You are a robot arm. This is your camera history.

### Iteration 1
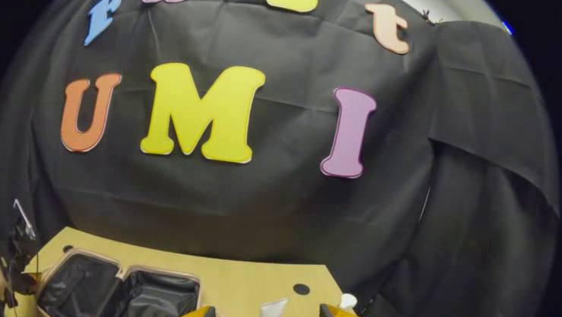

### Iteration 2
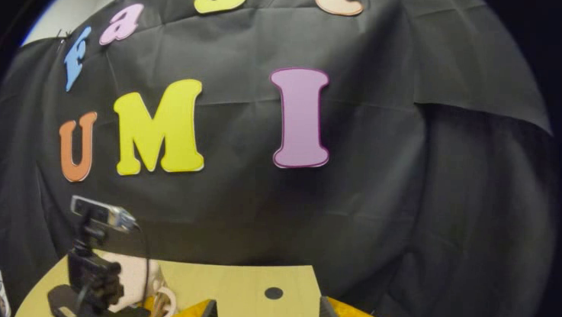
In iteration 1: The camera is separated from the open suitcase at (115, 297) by 40 centimetres.
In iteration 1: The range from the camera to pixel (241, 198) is 78 centimetres.
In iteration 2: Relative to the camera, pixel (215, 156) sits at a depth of 73 centimetres.
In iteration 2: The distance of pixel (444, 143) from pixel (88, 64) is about 136 centimetres.
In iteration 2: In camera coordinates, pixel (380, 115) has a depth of 76 centimetres.
